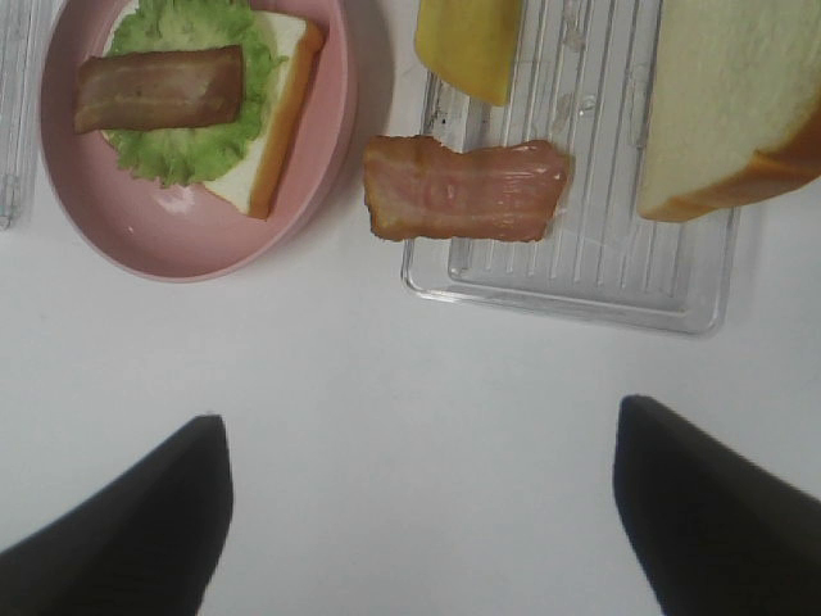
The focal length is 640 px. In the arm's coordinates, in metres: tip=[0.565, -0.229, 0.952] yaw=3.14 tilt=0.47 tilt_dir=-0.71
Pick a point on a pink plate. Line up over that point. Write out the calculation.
Pink plate: at (175, 234)
Where the gripper would land: (553, 322)
Error right in the picture: about -0.220 m
Error up in the picture: about 0.043 m
Picture right, in the arm's axes = (cos(yaw), sin(yaw)) = (cos(3.14), sin(3.14)) = (-1.000, 0.002)
Picture up, in the arm's axes = (-sin(yaw), cos(yaw)) = (-0.002, -1.000)
Move = error right * picture right + error up * picture up = -0.220 * (-1.000, 0.002) + 0.043 * (-0.002, -1.000) = (0.220, -0.043) m
Goal = tip + move = (0.565, -0.229) + (0.220, -0.043) = (0.785, -0.272) m
Distance to move = sqrt(0.220^2 + (-0.043)^2) = 0.224 m
Lined up before moving (within 0.02 m)? 0.224 >= 0.02, so no
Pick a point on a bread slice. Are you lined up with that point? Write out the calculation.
Bread slice: at (734, 137)
Where the gripper would land: (553, 322)
Error right in the picture: about 0.066 m
Error up in the picture: about 0.073 m
Picture right, in the arm's axes = (cos(yaw), sin(yaw)) = (cos(3.14), sin(3.14)) = (-1.000, 0.002)
Picture up, in the arm's axes = (-sin(yaw), cos(yaw)) = (-0.002, -1.000)
Move = error right * picture right + error up * picture up = 0.066 * (-1.000, 0.002) + 0.073 * (-0.002, -1.000) = (-0.066, -0.073) m
Goal = tip + move = (0.565, -0.229) + (-0.066, -0.073) = (0.499, -0.302) m
Distance to move = sqrt((-0.066)^2 + (-0.073)^2) = 0.098 m
Lined up (within 0.02 m)? 0.098 >= 0.02, so no
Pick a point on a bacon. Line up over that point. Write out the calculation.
Bacon: at (426, 191)
Where the gripper would land: (553, 322)
Error right in the picture: about -0.051 m
Error up in the picture: about 0.061 m
Picture right, in the arm's axes = (cos(yaw), sin(yaw)) = (cos(3.14), sin(3.14)) = (-1.000, 0.002)
Picture up, in the arm's axes = (-sin(yaw), cos(yaw)) = (-0.002, -1.000)
Move = error right * picture right + error up * picture up = -0.051 * (-1.000, 0.002) + 0.061 * (-0.002, -1.000) = (0.051, -0.061) m
Goal = tip + move = (0.565, -0.229) + (0.051, -0.061) = (0.616, -0.290) m
Distance to move = sqrt(0.051^2 + (-0.061)^2) = 0.080 m
Lined up before moving (within 0.02 m)? 0.080 >= 0.02, so no
